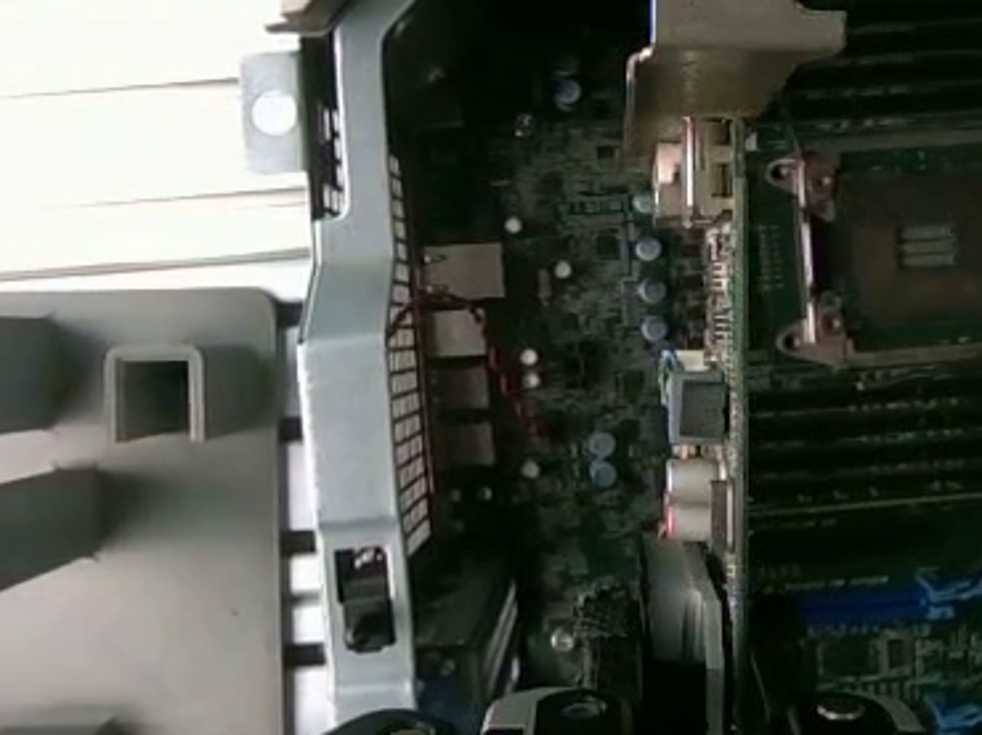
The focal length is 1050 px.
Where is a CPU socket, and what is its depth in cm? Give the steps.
Position in the image: (922, 266)
Edges: (906, 134), (922, 362)
Span in pixels = √((922 - 906)² + (362 - 134)²) = 229 px
Actual span ≈ 7.6 cm
Depth = focal length × actual span / span in pixels = 1050 × 7.6 / 229 = 34.8 cm
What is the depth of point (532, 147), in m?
0.345
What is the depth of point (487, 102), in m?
0.344
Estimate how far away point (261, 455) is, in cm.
35.8
